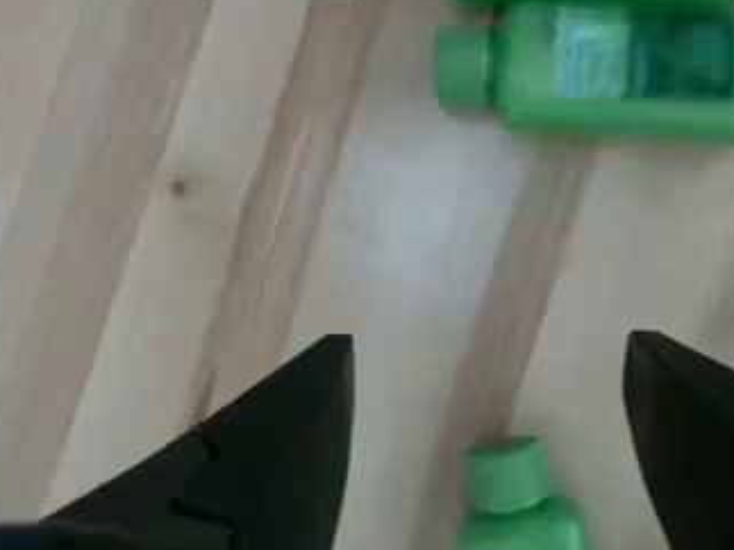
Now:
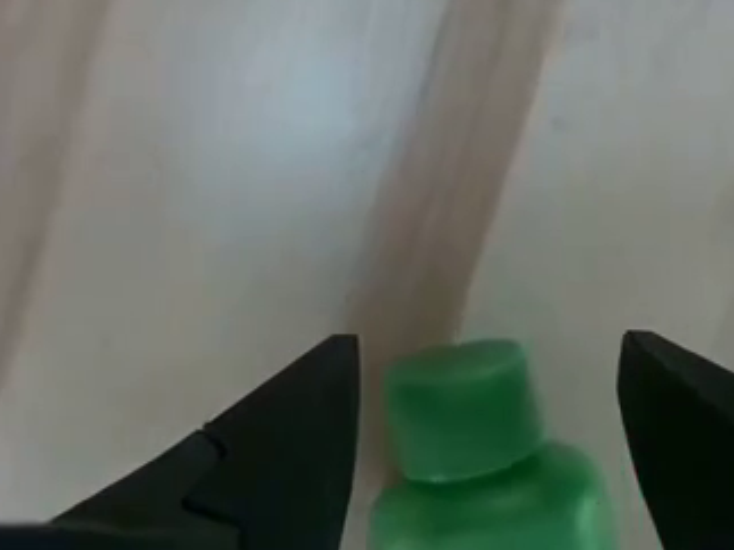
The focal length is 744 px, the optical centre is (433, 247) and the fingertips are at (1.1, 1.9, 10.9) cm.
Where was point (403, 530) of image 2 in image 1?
[473, 539]
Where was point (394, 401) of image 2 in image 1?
[469, 469]
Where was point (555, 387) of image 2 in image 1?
[560, 463]
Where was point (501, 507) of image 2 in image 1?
[526, 527]
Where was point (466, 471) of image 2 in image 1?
[509, 507]
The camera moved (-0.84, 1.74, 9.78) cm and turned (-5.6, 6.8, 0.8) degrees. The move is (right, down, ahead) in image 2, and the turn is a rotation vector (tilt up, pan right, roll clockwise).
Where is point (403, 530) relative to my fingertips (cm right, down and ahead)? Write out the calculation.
Same point in image 1: (473, 539)
Lens distortion: small
Corrected for the turn = (473, 539) rotated by (5.6, -6.8, -0.8) degrees = (388, 458)
Parallax in y = 458 - 530 = -72 px
Pixels from centre = 458 - 247 = 211 px
Depth = (focal length * move down - pixels from centre * move ahead) / parallax = (744 * 1.74 - 211 * 9.78) / (-72) = (1294.56 - 2063.58) / (-72) = -769.02 / (-72) = 10.7 cm
Right of the camera = (x - centre x) * depth / focal length = (403 - 433) * 10.7 / 744 = -0.4 cm
Down from the camera = (y - centre y) * depth / focal length = (530 - 247) * 10.7 / 744 = 4.1 cm
From the fingertips = (right, down, depth) - fingertips = (-0.4, 4.1, 10.7) - (1.1, 1.9, 10.9) = (-1.5, 2.2, -0.2) cm
Between the fingers? no
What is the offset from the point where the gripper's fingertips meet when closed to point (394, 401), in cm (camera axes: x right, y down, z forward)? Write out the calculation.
Same point in image 1: (469, 469)
Lens distortion: small, but the point shifts too little to triangulate reliably
Depth by eye ≈ 11.5 cm
Right of the camera = (x - centre x) * depth / focal length = (394 - 433) * 11.5 / 744 = -0.6 cm
Down from the camera = (y - centre y) * depth / focal length = (401 - 247) * 11.5 / 744 = 2.4 cm
From the fingertips = (right, down, depth) - fingertips = (-0.6, 2.4, 11.5) - (1.1, 1.9, 10.9) = (-1.7, 0.5, 0.6) cm
Between the fingers? yes
